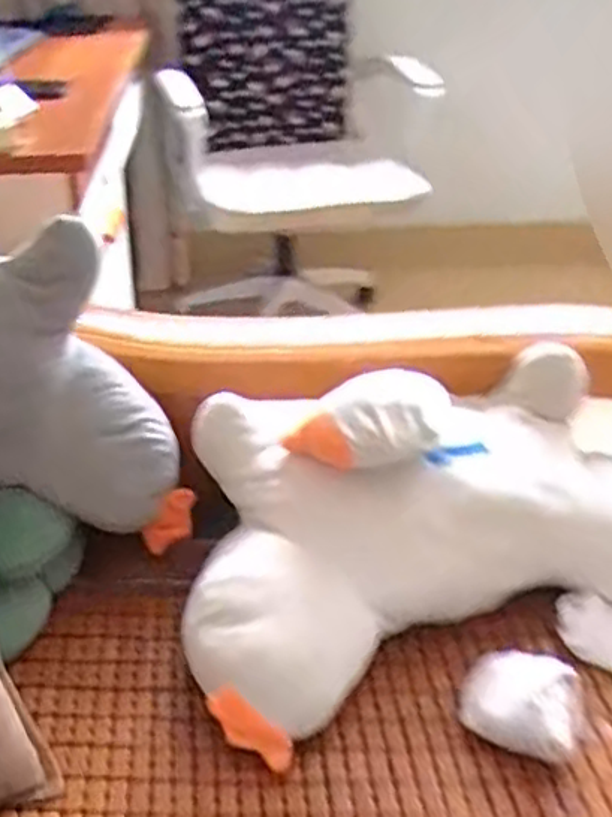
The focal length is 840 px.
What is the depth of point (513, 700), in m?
0.68
